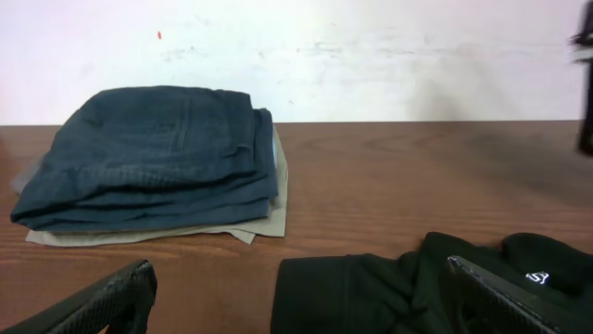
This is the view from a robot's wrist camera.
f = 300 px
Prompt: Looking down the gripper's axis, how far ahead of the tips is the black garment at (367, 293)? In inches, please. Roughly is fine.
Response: about 5 in

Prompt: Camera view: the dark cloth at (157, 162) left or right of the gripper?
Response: left

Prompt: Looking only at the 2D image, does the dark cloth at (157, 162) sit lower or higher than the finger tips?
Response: higher

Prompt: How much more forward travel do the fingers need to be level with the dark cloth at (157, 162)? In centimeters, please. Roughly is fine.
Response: about 23 cm

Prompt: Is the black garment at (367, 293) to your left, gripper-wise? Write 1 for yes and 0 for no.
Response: 0

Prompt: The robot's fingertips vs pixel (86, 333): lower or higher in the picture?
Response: higher

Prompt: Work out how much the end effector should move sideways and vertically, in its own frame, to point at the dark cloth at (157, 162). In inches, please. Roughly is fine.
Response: left by 6 in and down by 3 in

